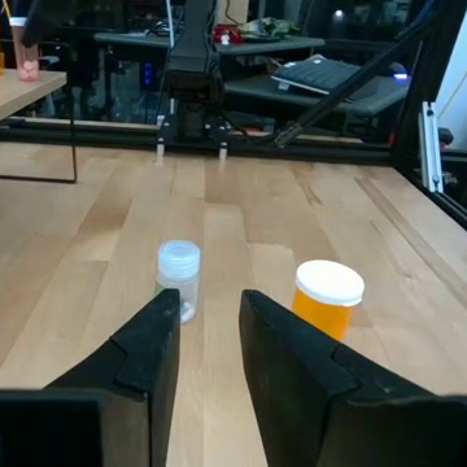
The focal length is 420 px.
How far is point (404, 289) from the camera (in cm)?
38.9
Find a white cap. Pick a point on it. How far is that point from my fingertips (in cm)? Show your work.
Where the fingertips would meet: at (212, 311), depth: about 11.0 cm
White cap: at (330, 280), depth: about 28.3 cm
Forward = object depth - fingertip depth = 28.3 - 11.0 = 17.3 cm
Right of the fingertips: about 9.6 cm
Down from the fingertips: about 1.0 cm
Distance = sqrt(forward^2 + right^2 + down^2) = sqrt(17.3^2 + 9.6^2 + 1.0^2) = 19.8 cm
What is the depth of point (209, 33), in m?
0.628
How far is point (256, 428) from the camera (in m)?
0.255
